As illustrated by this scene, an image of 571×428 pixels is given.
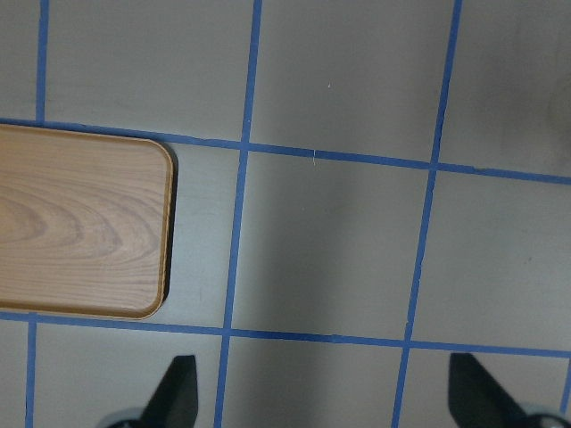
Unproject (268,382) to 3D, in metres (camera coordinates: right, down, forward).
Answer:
(-0.027, 0.226, 0.548)

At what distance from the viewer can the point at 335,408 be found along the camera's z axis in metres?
0.560

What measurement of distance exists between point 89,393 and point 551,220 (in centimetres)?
64.8

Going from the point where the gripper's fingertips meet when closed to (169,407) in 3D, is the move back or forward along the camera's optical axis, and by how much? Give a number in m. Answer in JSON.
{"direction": "back", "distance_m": 0.046}

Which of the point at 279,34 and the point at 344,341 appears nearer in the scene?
the point at 279,34

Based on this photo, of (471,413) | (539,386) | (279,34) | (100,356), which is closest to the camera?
(471,413)

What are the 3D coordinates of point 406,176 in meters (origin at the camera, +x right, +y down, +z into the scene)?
(0.149, -0.046, 0.526)

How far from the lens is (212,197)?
0.512m

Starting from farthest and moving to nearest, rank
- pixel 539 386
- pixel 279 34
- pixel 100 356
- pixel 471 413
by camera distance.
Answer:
pixel 539 386 > pixel 100 356 > pixel 279 34 > pixel 471 413

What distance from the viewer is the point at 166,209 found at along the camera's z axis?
1.665 ft

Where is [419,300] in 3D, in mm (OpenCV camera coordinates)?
(173, 117, 548)

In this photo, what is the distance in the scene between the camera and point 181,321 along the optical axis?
1.734ft

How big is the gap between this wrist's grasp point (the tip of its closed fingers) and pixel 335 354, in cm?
41.3

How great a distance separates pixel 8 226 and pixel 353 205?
1.386ft

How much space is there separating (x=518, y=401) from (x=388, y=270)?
0.275 m

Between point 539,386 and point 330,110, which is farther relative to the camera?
point 539,386

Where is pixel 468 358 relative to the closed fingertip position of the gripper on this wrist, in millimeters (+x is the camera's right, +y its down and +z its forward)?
(49, -9, -21)

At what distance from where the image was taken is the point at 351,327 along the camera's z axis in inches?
21.50

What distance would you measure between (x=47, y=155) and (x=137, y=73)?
0.145 m

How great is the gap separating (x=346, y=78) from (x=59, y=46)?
1.114ft

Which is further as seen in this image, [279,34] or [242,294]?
[242,294]

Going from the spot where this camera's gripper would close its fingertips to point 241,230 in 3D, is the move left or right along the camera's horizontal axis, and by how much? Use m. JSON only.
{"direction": "left", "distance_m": 0.072}

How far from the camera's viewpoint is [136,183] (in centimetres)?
50.1

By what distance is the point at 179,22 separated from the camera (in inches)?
19.04

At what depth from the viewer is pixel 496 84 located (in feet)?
1.706

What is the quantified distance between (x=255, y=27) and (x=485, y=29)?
285mm

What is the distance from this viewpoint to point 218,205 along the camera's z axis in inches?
20.21
